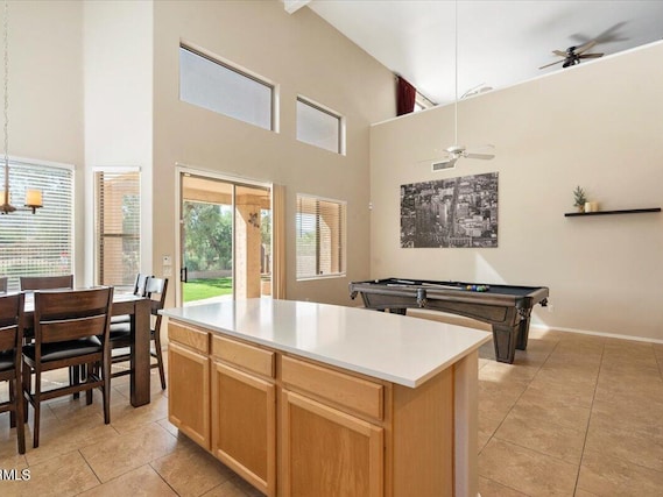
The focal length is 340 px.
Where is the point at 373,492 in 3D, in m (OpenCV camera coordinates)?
(0.14, 0.86, 1.20)

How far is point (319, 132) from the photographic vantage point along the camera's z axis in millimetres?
6757

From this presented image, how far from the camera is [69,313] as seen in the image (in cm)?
231

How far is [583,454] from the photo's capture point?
7.16 feet

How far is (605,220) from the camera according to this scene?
506 cm

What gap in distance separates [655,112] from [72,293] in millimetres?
6914

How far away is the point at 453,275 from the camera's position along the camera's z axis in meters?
6.43

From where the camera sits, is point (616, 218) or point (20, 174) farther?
point (616, 218)

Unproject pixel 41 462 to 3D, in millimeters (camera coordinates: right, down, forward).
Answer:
(-1742, 1286, 1989)

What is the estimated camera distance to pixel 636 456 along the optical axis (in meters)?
2.16

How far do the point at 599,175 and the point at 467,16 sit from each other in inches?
133

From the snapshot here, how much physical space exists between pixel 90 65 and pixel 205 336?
4520 millimetres

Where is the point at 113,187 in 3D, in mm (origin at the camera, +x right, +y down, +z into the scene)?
(-2833, -787, 4338)

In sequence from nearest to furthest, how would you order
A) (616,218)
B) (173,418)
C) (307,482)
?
(307,482), (173,418), (616,218)

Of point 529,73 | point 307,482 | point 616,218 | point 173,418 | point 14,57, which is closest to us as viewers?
point 307,482

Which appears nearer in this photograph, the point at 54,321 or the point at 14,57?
the point at 54,321

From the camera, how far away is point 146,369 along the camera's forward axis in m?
2.79

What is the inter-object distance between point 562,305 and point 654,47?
372 centimetres

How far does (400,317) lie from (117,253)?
3.94 metres

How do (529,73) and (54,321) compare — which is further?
(529,73)

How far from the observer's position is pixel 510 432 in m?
2.43

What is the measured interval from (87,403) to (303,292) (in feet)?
12.4

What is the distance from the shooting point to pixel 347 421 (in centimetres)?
128
